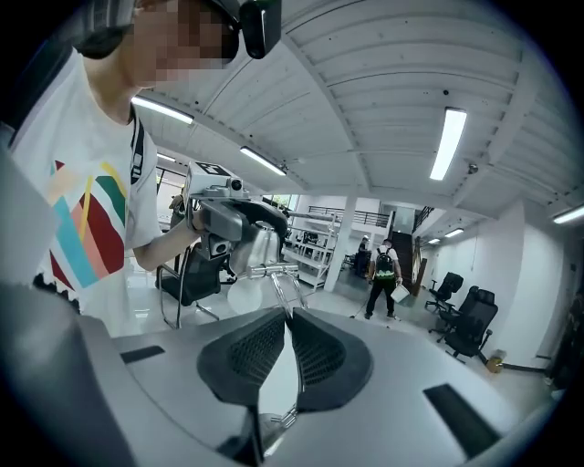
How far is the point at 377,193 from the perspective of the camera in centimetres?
282.8

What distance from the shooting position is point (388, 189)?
2678 millimetres

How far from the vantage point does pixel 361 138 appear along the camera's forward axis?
166.8cm

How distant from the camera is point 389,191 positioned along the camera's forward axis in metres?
2.67

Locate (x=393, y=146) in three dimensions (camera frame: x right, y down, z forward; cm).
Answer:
(154.5, -140.1, 154.9)

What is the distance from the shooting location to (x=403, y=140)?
1.36 m

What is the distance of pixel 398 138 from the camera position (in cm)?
136.6

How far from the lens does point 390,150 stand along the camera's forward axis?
1.63m

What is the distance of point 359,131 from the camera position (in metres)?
1.56

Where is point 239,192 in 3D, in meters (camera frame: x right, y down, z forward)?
(-0.091, -0.083, 0.230)

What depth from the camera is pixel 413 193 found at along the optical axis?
92.67 inches
